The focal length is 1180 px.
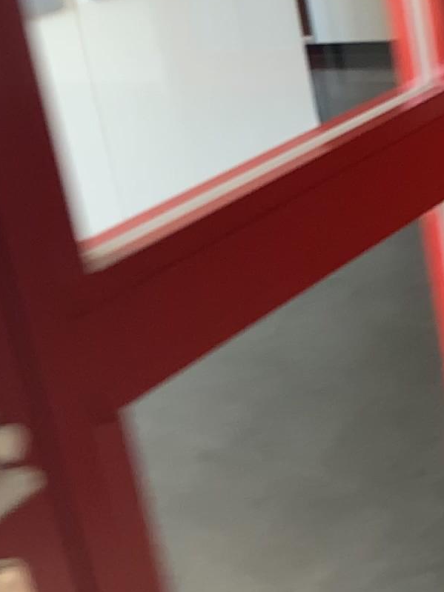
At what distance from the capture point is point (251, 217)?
2.62 feet

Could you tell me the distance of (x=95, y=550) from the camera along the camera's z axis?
29.1 inches

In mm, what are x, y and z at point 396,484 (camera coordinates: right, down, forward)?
(360, 384, 2481)

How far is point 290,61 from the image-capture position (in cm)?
489

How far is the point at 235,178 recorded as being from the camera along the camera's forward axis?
2.65 feet

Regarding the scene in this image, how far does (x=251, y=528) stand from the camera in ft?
7.95

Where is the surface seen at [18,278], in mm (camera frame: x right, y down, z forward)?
(-114, -11, 671)

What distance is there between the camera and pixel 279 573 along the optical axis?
2272 mm

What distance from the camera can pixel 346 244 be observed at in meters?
0.87

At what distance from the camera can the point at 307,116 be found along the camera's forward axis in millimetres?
4928

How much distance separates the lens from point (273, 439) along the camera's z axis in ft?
8.97
